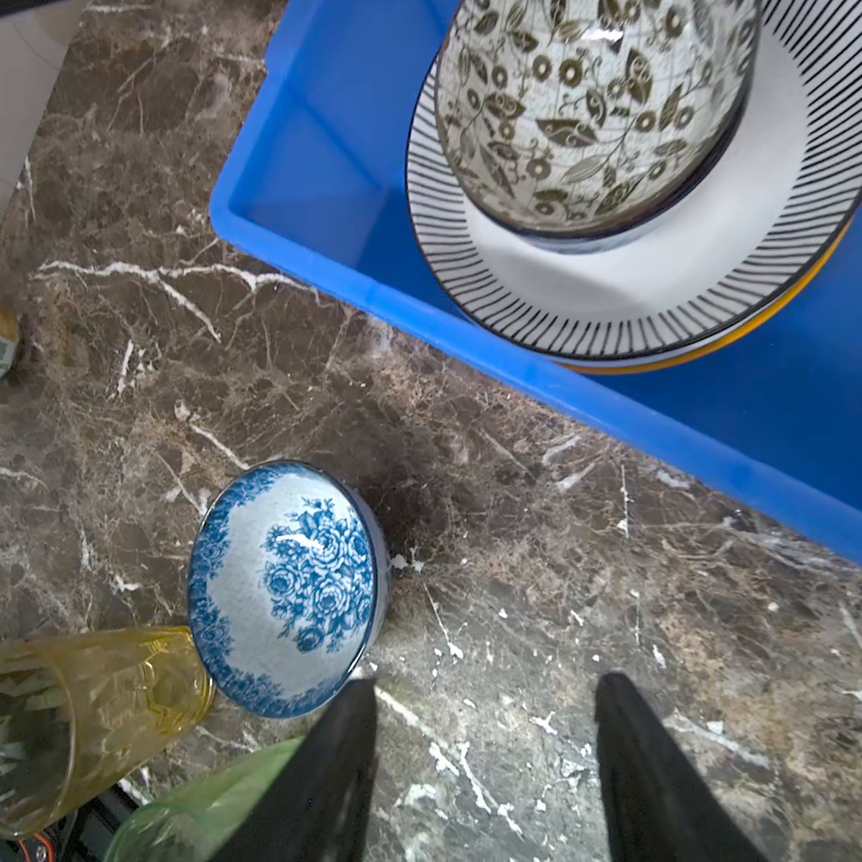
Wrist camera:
Operator: If only the right half of the picture were blacked out, would the green tumbler located at 200,807 be mostly blacked out too?
Robot: No
Operator: With the picture turned half a revolution, where would the gripper lie relative to the green tumbler located at 200,807, right or left?
Robot: Left
Operator: If an object sitting exactly at the photo's centre swapped places with the yellow tumbler located at 82,717, which way would that object move, right or left?
Robot: Left
